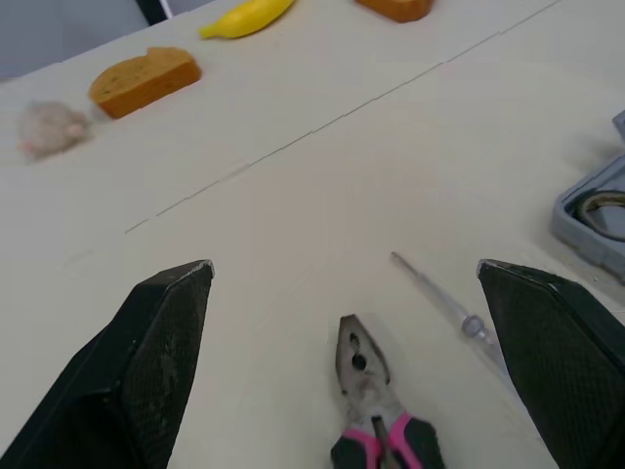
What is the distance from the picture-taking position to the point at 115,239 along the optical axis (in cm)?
30.6

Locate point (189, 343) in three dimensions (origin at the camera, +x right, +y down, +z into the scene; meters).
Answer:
(-0.026, 0.023, 0.082)

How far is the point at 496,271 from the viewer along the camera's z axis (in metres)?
0.093

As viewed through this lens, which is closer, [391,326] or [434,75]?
[391,326]

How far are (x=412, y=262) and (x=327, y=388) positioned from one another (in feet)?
0.306

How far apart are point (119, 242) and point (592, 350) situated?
312 millimetres

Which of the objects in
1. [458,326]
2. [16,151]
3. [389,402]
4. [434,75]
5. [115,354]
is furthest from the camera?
[16,151]

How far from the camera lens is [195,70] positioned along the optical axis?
1.502ft

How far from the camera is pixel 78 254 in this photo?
0.994 ft

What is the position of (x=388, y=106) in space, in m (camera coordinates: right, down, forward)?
(0.070, -0.120, 0.356)

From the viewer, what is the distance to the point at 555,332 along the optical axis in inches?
2.77

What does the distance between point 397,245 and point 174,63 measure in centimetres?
35.2

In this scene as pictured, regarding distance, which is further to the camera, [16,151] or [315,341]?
[16,151]

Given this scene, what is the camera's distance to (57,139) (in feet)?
1.224

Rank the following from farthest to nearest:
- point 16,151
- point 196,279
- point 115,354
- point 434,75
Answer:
point 16,151 → point 434,75 → point 196,279 → point 115,354

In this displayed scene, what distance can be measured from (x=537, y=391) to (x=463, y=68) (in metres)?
0.371

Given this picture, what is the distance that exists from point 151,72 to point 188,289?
0.434 metres

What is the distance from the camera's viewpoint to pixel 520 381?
0.273ft

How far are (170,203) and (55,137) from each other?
158 mm

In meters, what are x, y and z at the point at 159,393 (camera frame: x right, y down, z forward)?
(-0.027, 0.027, 0.067)

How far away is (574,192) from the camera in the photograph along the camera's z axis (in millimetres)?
234

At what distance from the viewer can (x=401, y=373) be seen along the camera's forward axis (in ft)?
0.657
